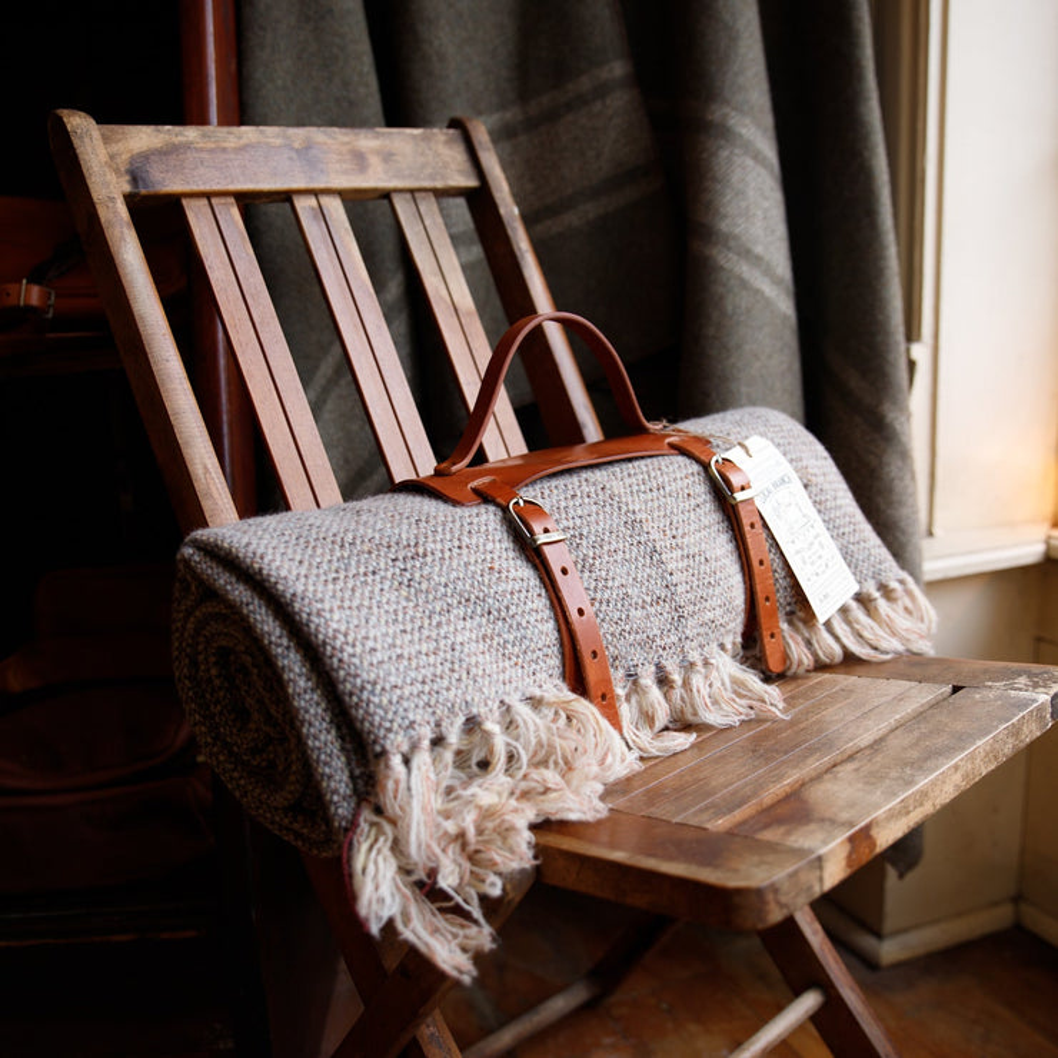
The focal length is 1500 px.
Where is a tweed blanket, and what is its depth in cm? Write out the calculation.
Position in the image: (472, 666)
Endpoints: (203, 747), (884, 552)
Size in the image = √((884 - 203)² + (747 - 552)²) = 708 px
True size ≈ 37.9 cm
Distance = focal length · true size / size in the image = 1500 · 37.9 / 708 = 80.3 cm
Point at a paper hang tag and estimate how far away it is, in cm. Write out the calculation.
Position in the image: (795, 526)
Endpoints: (749, 438), (839, 608)
Size in the image = √((839 - 749)² + (608 - 438)²) = 192 px
True size ≈ 12.4 cm
Distance = focal length · true size / size in the image = 1500 · 12.4 / 192 = 96.9 cm
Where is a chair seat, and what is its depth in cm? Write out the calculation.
Position in the image: (802, 791)
Endpoints: (545, 881), (1055, 679)
Size in the image = √((1055 - 545)² + (881 - 679)²) = 549 px
True size ≈ 28.8 cm
Distance = focal length · true size / size in the image = 1500 · 28.8 / 549 = 78.7 cm
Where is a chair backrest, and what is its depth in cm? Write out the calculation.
Position in the image: (339, 273)
Endpoints: (77, 218), (575, 363)
Size in the image = √((575 - 77)² + (363 - 218)²) = 519 px
True size ≈ 34.7 cm
Distance = focal length · true size / size in the image = 1500 · 34.7 / 519 = 100.3 cm
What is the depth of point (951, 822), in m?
1.300
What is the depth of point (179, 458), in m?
0.898
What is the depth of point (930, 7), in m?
1.166
